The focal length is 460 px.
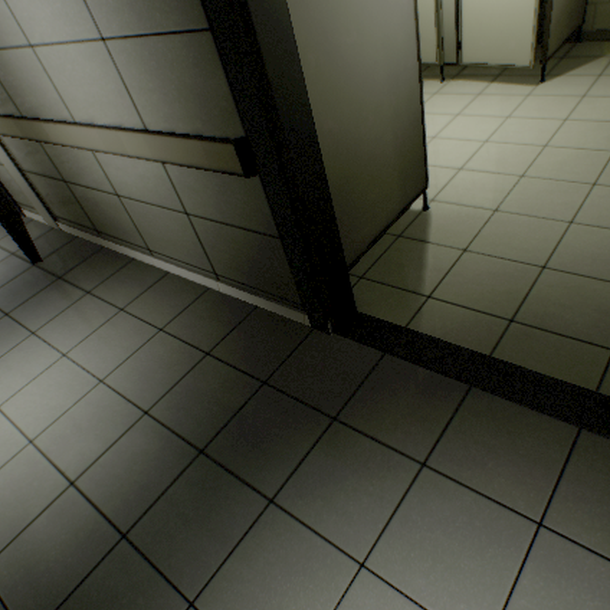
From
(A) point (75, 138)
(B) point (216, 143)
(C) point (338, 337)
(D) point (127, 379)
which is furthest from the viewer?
(A) point (75, 138)

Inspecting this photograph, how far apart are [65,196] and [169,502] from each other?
309 centimetres

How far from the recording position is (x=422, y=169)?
10.7 feet

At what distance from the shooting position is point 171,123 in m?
2.43

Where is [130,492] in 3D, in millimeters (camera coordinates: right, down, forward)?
(-867, 941, 2285)

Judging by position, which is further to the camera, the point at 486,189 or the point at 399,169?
the point at 486,189

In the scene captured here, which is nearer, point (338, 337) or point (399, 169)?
point (338, 337)

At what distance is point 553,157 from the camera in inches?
143

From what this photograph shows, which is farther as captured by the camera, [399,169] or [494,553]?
[399,169]

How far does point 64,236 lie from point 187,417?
3.06 metres

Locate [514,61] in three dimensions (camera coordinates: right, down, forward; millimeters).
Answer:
(2102, -2427, 4650)

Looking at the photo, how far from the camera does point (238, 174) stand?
7.47ft

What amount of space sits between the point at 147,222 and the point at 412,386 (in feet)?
7.41

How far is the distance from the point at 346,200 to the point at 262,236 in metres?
0.53

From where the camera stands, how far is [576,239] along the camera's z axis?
2857mm

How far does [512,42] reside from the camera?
15.0 ft

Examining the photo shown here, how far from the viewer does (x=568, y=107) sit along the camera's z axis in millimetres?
4179

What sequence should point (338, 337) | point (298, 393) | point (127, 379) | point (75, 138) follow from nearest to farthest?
1. point (298, 393)
2. point (338, 337)
3. point (127, 379)
4. point (75, 138)

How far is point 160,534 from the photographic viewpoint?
208 cm

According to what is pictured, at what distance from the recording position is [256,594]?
1.78 metres

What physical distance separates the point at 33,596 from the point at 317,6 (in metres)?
2.89

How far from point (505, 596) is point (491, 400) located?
0.85 meters

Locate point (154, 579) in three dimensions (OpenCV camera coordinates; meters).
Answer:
(-0.64, 1.17, 1.93)
